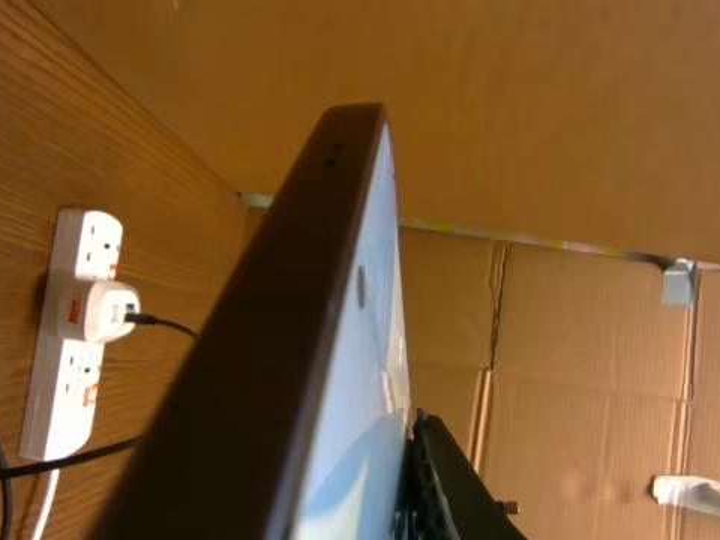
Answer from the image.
### Estimate the camera's range to the spot at pixel (585, 44).
0.295 meters

### Could you tell me how far apart the spot at pixel (621, 39) and the spot at pixel (609, 437) really are?
0.644 meters

### Compute the depth of the spot at pixel (68, 477) in camera coordinates.
0.441 meters

### Which is farther from the spot the photo was taken from, the spot at pixel (621, 39) or the spot at pixel (272, 143)?
the spot at pixel (272, 143)

### In three-dimensional space, how far apart are the spot at pixel (50, 267) and the spot at pixel (668, 62)?
0.463 meters

### Give me the depth of the spot at pixel (609, 437).
0.747 meters

### From this vantage point, how far off is the spot at pixel (50, 267)?
0.384 meters

### How far into the scene is the spot at pixel (668, 62), counting from the camera?
0.300 meters

